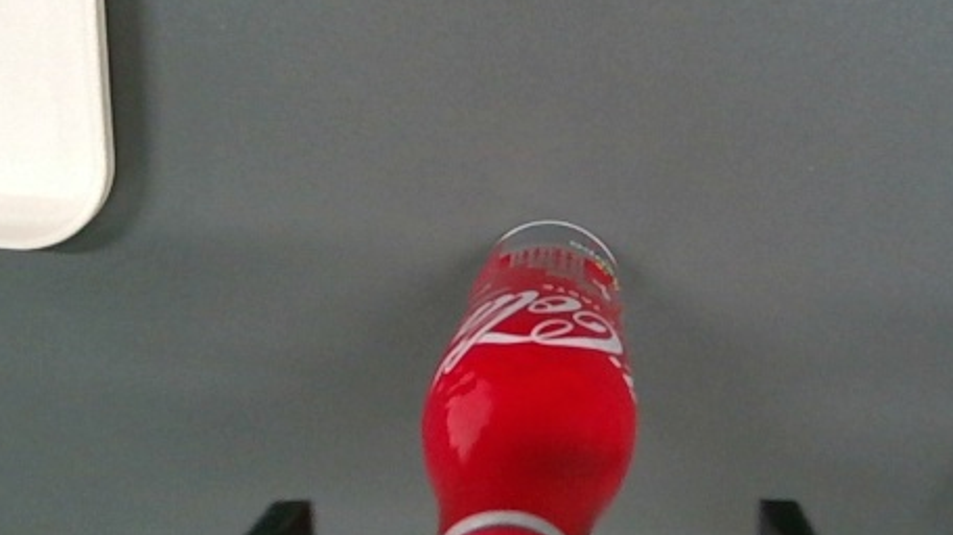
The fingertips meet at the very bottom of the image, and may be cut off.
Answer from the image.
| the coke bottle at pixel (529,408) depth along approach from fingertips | 1.9 centimetres |
